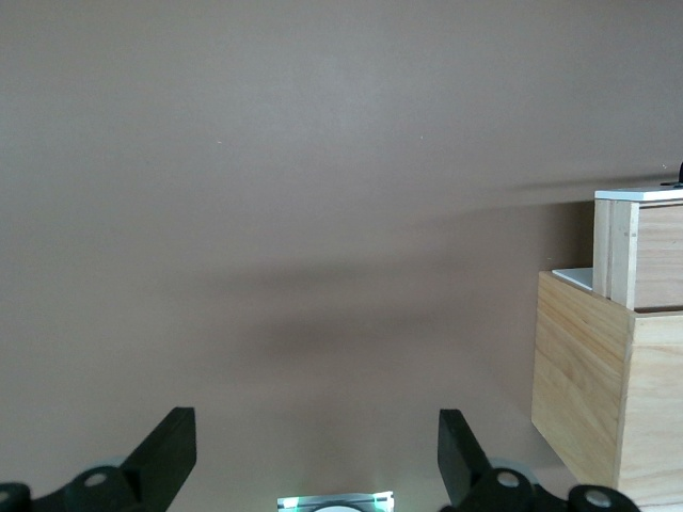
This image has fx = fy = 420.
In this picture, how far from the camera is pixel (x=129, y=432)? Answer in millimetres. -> Its depth is about 641 mm.
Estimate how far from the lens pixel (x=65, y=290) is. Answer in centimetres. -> I'd estimate 59 cm.
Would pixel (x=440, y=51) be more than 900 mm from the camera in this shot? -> Nope
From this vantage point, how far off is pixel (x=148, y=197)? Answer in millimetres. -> Close to 564 mm.
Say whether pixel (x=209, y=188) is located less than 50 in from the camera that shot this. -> Yep
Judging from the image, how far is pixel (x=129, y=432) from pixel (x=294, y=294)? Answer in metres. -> About 0.34 m, straight-line.
